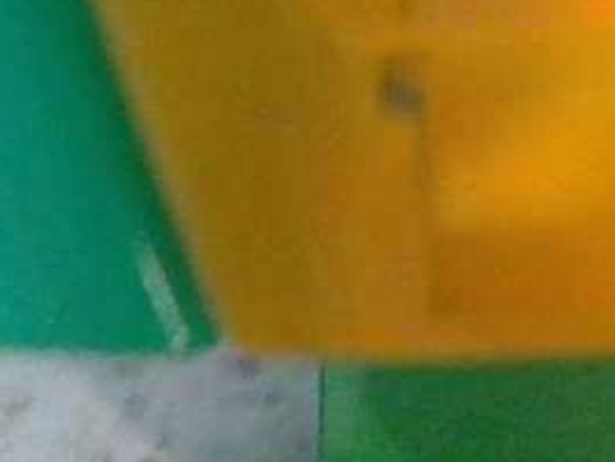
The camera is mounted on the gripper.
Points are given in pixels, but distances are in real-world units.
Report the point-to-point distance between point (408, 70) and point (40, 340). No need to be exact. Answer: 35 mm
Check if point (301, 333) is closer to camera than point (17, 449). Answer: yes
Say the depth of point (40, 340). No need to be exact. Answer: 68 mm
